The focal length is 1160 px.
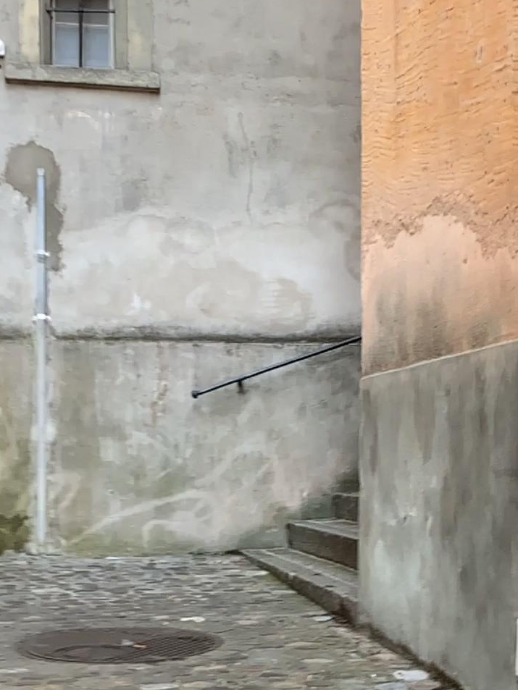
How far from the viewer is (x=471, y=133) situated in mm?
3335

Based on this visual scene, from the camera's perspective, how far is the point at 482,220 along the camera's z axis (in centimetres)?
322

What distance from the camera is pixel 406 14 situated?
3.98 m

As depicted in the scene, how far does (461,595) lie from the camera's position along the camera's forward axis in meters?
3.25

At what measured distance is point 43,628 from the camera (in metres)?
4.14

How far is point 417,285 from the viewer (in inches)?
147

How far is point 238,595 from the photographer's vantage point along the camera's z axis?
4.82 metres

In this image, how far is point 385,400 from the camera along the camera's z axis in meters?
4.04
